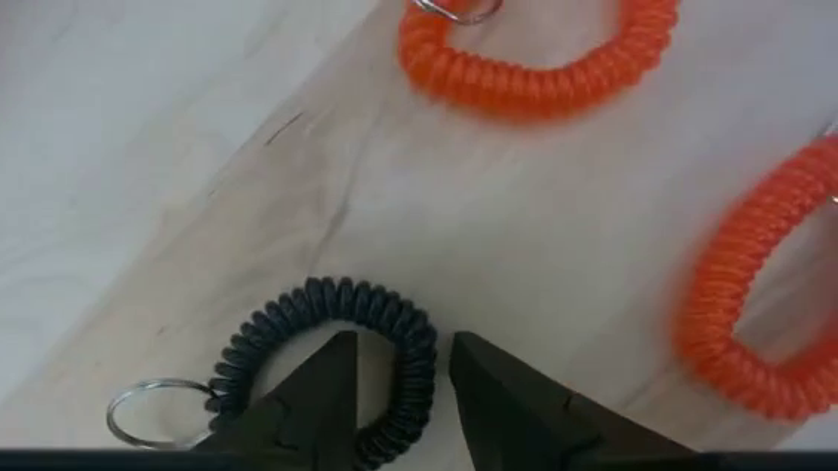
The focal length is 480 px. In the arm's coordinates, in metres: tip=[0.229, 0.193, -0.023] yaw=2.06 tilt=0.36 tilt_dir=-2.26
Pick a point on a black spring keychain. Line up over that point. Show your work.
Black spring keychain: at (415, 364)
Going straight down, the gripper lands at: (410, 356)
Offset right in the image ≈ 0.002 m
Offset up in the image ≈ 0.001 m
Image right, in the arm's axes = (cos(yaw), sin(yaw)) = (cos(2.06), sin(2.06)) = (-0.470, 0.883)
Image up, in the arm's axes = (-sin(yaw), cos(yaw)) = (-0.883, -0.470)
Move = offset right × image right + offset up × image up = 0.002 × (-0.470, 0.883) + 0.001 × (-0.883, -0.470) = (-0.002, 0.001) m
New position = tip + move = (0.229, 0.193) + (-0.002, 0.001) = (0.227, 0.194) m
Distance to move = √((-0.002)² + 0.001²) = 0.002 m
Lined up already (within 0.02 m)? 0.002 < 0.02, so yes
